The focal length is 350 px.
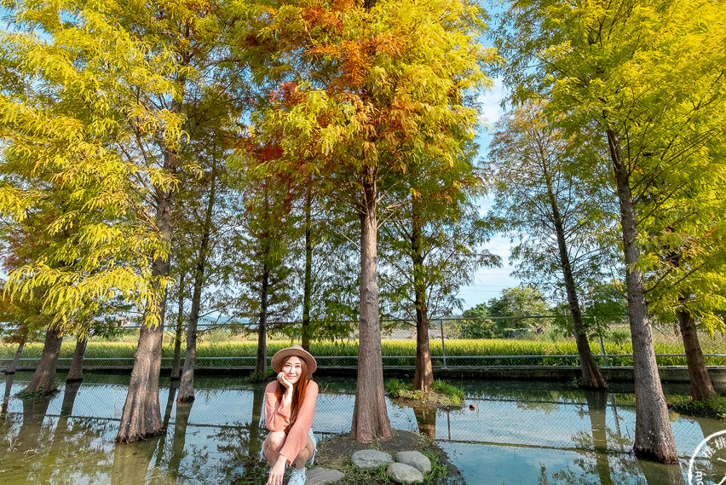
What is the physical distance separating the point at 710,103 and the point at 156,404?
9944 mm

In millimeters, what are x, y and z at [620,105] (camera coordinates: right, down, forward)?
(3642, -1929, 4930)

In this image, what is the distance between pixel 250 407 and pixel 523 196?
9726mm

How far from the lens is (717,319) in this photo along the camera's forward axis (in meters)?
4.44

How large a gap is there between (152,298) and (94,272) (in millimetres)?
1626

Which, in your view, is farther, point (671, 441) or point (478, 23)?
point (478, 23)

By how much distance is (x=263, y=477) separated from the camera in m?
4.34

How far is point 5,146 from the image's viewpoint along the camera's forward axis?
550cm

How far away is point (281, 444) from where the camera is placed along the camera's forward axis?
11.0 ft

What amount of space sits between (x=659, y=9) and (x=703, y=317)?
434 cm

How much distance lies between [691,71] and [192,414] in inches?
424

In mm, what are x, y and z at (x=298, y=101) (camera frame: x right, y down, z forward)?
(-954, -2106, 5277)

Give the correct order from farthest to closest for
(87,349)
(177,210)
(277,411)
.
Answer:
(87,349) > (177,210) > (277,411)

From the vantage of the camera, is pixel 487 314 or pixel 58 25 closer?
pixel 58 25

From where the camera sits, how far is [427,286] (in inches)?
369

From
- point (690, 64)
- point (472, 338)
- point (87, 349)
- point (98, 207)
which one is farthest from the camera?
point (87, 349)

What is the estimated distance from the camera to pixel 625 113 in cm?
484

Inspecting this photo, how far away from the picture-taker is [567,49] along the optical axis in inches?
200

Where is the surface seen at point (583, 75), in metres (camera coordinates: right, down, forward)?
(3.41, -2.57, 5.42)

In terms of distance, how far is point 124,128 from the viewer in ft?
20.1

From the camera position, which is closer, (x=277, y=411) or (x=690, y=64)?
(x=277, y=411)

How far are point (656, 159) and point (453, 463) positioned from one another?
17.1 ft

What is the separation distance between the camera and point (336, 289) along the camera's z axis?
389 inches
